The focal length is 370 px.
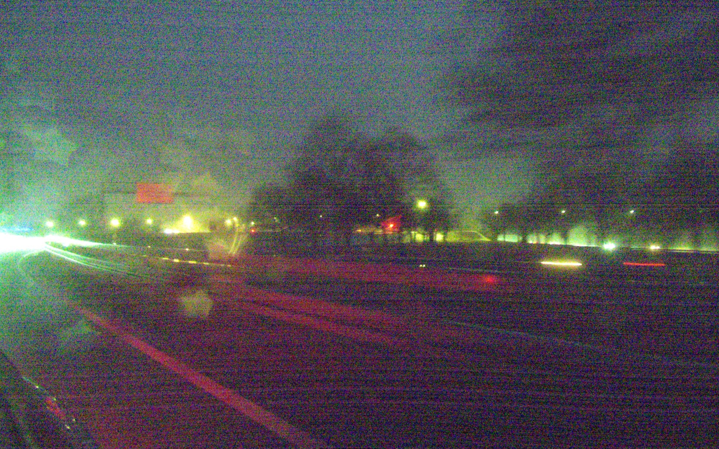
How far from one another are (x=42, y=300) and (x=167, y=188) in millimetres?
41241

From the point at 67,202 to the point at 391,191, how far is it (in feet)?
185

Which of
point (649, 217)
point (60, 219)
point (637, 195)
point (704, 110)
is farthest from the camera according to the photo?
point (60, 219)

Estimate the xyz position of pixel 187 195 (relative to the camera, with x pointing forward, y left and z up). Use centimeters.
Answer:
(4707, 2093, 339)

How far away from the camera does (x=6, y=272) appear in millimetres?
13398

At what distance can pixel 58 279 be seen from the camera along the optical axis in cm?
1166

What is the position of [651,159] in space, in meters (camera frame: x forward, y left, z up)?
(6.40, -5.09, 1.05)

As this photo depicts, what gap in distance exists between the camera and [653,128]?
268 inches

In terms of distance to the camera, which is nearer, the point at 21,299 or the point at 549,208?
the point at 21,299

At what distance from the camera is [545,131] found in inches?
290

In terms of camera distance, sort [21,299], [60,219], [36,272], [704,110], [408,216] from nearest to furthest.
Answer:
[704,110]
[21,299]
[36,272]
[408,216]
[60,219]

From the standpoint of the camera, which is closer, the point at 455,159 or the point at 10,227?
the point at 455,159

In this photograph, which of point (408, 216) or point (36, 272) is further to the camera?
point (408, 216)

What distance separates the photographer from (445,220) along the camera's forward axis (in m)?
36.9

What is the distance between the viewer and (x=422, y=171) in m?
37.8

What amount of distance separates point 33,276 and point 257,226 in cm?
5031

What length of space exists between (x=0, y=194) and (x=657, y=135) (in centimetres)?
6217

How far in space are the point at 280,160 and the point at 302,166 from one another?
150 inches

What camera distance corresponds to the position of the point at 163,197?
45.8 m

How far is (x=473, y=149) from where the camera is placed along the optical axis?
27.4ft

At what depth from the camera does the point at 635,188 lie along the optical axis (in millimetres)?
6908

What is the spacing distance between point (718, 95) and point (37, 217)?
231 ft

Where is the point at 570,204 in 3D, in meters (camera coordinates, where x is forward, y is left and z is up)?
(50.06, -28.95, 2.45)
